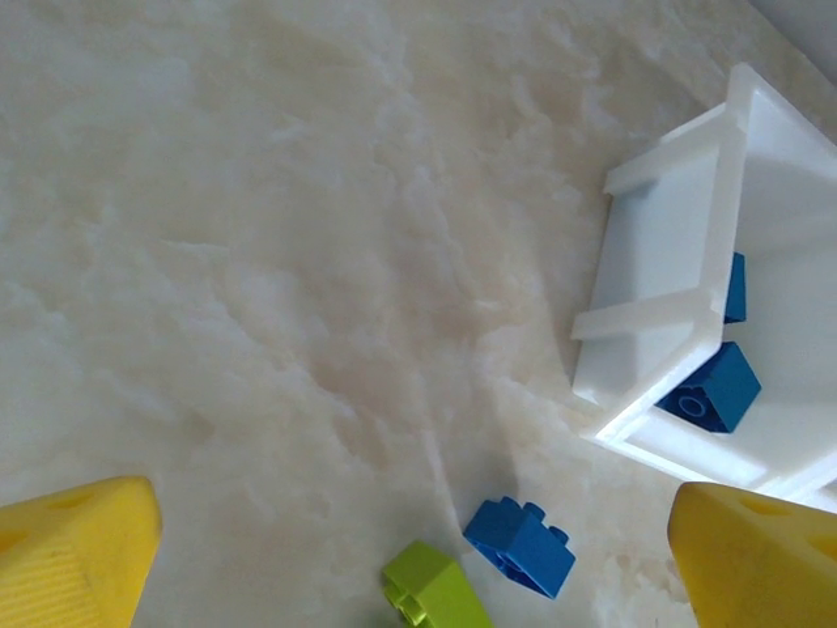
Measured from the camera, the blue lego is eight inches away.
